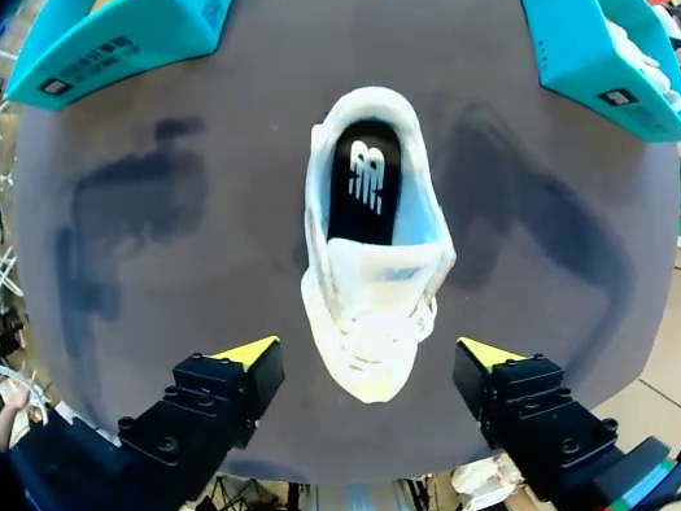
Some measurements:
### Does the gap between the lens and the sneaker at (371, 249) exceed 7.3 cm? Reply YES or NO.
YES.

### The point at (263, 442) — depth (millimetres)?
Around 331 mm.

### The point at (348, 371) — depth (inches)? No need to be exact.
Around 9 in.

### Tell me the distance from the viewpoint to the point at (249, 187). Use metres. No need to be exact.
Around 0.26 m.

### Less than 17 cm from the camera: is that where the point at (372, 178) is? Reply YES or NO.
NO.

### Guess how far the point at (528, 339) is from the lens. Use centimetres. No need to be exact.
Around 31 cm.

